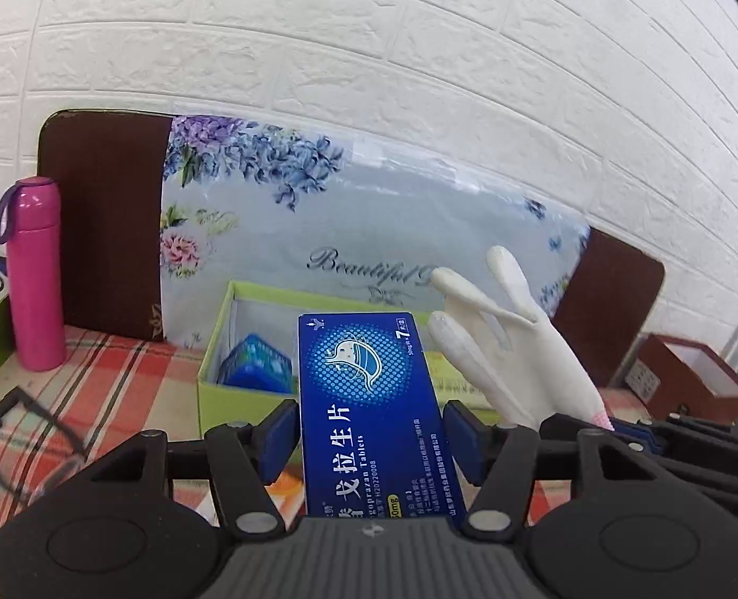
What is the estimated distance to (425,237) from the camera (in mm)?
407

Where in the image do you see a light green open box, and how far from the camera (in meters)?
(213, 351), 0.303 meters

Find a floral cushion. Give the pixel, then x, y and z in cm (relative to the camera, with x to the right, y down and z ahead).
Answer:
(378,228), at (0.9, -7.2, 39.4)

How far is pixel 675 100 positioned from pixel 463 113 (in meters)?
0.346

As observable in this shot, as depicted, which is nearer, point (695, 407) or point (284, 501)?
point (284, 501)

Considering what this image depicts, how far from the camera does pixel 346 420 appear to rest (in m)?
0.139

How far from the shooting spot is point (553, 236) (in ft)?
1.414

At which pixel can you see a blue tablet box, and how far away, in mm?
[372, 404], 145 mm

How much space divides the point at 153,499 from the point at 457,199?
38.5cm

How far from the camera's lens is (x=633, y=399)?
56.4 centimetres

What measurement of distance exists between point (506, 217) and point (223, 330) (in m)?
0.314

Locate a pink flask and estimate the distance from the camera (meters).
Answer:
[36,270], 0.279 meters

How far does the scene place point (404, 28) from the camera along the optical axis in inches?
12.49

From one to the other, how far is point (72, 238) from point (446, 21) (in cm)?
45.4

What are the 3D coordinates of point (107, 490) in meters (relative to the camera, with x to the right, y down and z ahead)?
(-0.053, 0.038, 0.060)

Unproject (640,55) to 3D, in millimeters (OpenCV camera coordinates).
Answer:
(347, -319, 343)

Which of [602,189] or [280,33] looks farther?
[602,189]

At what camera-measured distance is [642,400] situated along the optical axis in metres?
0.557

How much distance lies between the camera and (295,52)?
31.6 centimetres

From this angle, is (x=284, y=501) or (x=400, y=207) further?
(x=400, y=207)

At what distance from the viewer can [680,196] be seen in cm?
45.5

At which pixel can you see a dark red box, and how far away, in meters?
(691, 377), 0.466 meters

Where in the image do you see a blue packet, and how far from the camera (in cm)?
[258,367], 32.9 cm
